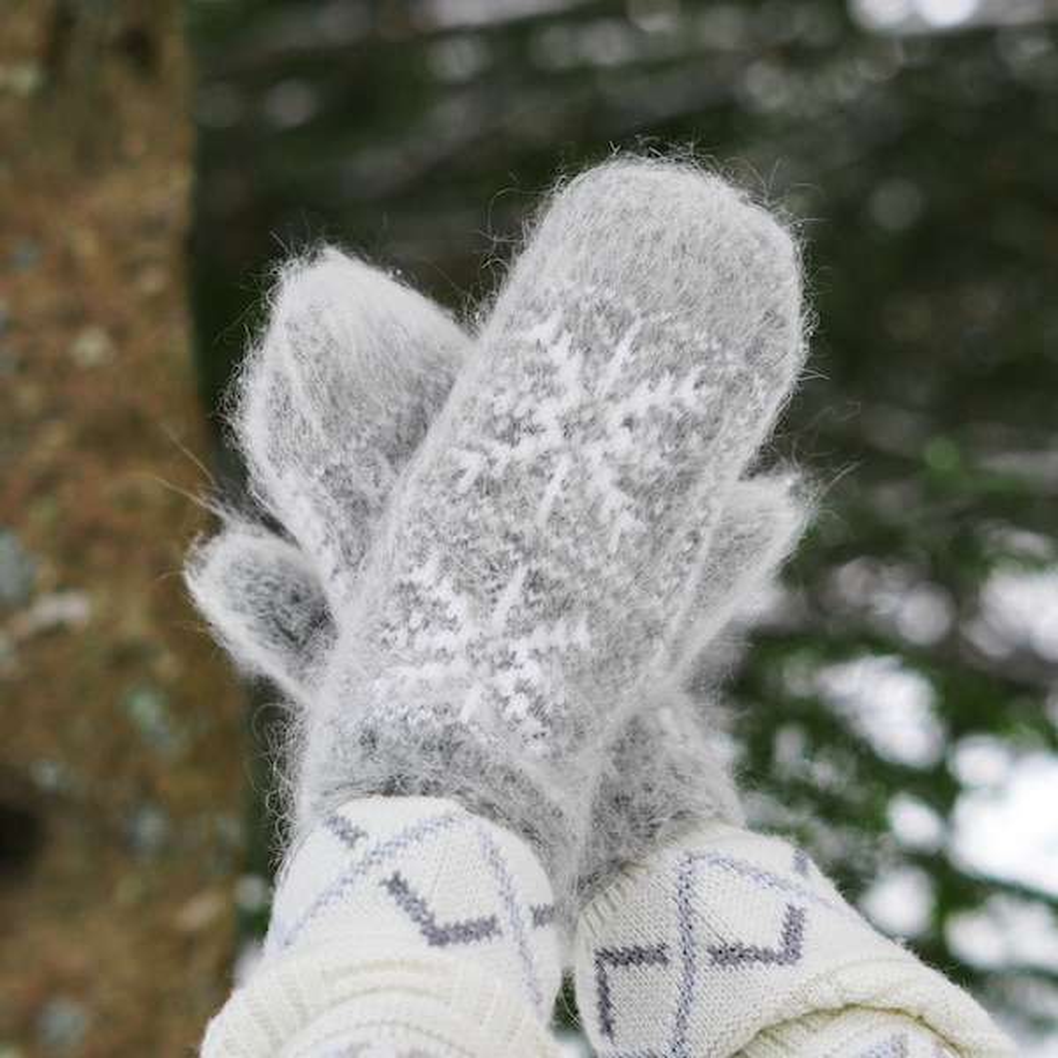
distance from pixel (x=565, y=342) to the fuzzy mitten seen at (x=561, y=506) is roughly 0.051 m
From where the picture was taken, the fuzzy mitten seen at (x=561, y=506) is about 0.618 m away.
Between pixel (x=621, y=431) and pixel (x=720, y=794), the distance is 0.132 m.
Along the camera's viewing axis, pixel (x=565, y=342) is 0.623 m out.
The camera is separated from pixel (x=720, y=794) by 0.667 m.
